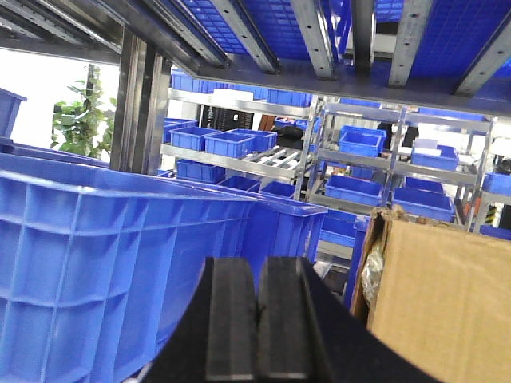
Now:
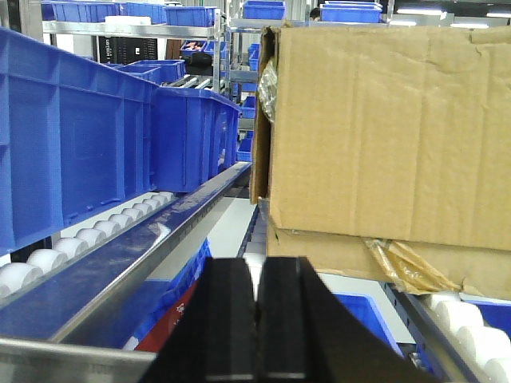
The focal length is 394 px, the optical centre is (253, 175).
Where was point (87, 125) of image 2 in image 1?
[191, 251]
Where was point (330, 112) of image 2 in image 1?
[437, 317]
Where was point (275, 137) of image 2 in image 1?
[373, 327]
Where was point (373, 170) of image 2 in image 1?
out of view
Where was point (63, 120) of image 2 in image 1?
[174, 254]
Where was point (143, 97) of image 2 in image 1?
[242, 214]
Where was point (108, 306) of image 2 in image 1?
out of view
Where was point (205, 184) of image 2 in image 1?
hidden
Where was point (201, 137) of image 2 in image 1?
[288, 250]
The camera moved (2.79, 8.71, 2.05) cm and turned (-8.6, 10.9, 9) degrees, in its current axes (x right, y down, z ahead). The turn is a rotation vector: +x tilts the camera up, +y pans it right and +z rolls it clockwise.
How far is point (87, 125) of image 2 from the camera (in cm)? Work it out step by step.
Match in image 1: (191, 251)
Lens distortion: small
Without the rotation = (191, 251) rotated by (8.6, -10.9, -9) degrees = (122, 208)
Disparity in y = 208 − 125 = 83 px
Pixels from centre = 208 − 175 = 33 px
Depth = (focal length × move down − pixels from centre × move ahead) / disparity = (394 × 8.71 − 33 × 2.05) / 83 = (3431.74 − 67.65) / 83 = 3364.09 / 83 = 40.5 cm
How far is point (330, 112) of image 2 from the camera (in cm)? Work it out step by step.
Match in image 1: (437, 317)
Lens distortion: small
Without the rotation = (437, 317) rotated by (8.6, -10.9, -9) degrees = (361, 225)
Disparity in y = 225 − 112 = 113 px
Pixels from centre = 225 − 175 = 50 px
Depth = (focal length × move down − pixels from centre × move ahead) / disparity = (394 × 8.71 − 50 × 2.05) / 113 = (3431.74 − 102.5) / 113 = 3329.24 / 113 = 29.5 cm
